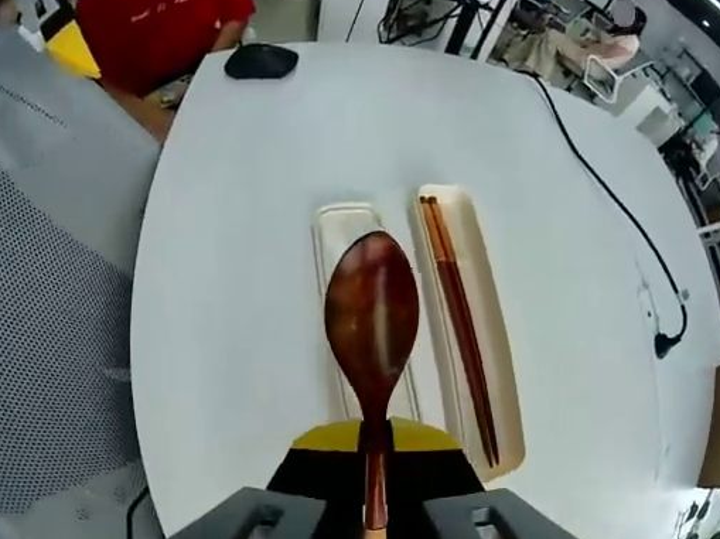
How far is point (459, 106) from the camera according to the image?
1.113 ft

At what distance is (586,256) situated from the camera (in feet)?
0.91

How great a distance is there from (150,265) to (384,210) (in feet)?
0.69

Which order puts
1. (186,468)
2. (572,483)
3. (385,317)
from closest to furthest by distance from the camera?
(385,317) → (186,468) → (572,483)

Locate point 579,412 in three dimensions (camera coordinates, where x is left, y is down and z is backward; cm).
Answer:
(-21.2, 13.5, -20.8)

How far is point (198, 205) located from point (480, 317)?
0.844ft

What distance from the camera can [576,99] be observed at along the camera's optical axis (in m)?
0.46

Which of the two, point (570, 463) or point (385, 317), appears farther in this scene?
point (570, 463)

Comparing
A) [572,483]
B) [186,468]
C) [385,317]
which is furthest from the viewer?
[572,483]

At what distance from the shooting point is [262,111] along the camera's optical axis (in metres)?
0.29

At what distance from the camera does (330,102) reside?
307 millimetres

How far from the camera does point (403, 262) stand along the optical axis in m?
0.13

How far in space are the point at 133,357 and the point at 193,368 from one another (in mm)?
58

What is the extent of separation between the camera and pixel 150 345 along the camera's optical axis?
18.6cm

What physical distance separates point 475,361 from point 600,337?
0.578 feet

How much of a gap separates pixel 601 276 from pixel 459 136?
240 mm

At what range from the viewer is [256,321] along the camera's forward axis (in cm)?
20.7

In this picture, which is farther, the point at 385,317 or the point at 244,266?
the point at 244,266

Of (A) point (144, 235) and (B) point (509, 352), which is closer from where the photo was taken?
(B) point (509, 352)

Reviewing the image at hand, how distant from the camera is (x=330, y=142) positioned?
0.920ft

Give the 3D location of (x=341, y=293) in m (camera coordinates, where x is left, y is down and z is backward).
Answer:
(0.007, 0.010, -0.122)

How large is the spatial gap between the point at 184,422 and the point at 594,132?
2.480 ft

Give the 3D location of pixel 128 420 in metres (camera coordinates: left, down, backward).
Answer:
(0.203, 0.126, -0.175)
